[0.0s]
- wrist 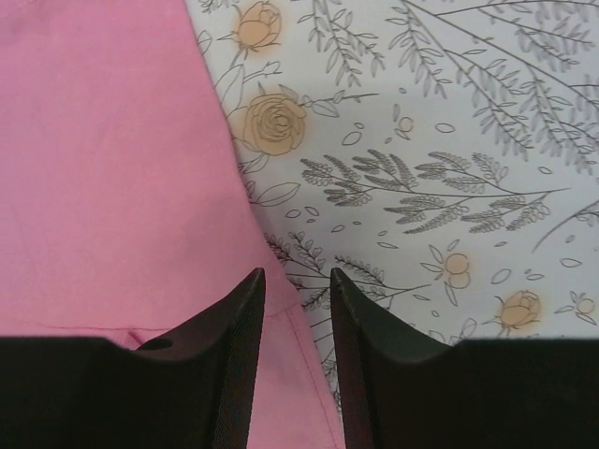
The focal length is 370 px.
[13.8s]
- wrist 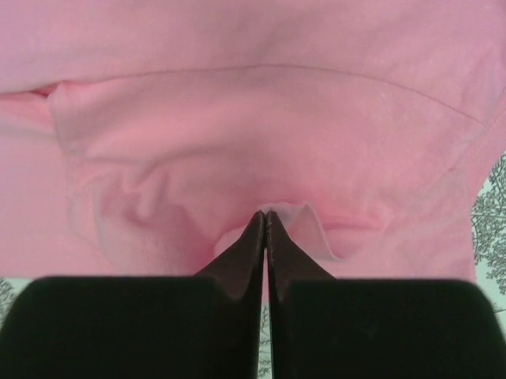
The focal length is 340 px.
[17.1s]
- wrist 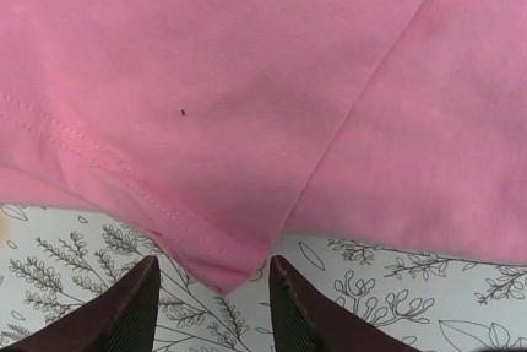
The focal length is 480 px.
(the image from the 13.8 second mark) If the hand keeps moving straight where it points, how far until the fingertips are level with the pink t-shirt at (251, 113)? That'd be 5.3 cm.
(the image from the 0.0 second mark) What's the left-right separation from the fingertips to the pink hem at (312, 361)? Roughly 0.8 cm right.
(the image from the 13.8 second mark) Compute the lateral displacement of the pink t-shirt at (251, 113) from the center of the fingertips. Around 0.8 cm left.
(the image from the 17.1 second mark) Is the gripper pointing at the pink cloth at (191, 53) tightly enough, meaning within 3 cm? No.
